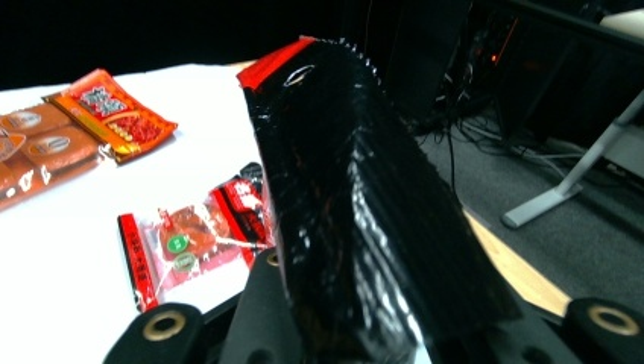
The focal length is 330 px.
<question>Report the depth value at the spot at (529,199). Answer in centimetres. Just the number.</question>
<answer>145</answer>
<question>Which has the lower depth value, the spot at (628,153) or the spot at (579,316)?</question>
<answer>spot at (579,316)</answer>
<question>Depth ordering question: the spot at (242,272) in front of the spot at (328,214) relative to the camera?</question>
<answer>No.</answer>
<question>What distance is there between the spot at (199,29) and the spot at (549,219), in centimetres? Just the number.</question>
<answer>158</answer>
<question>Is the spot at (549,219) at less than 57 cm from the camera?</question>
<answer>No.</answer>
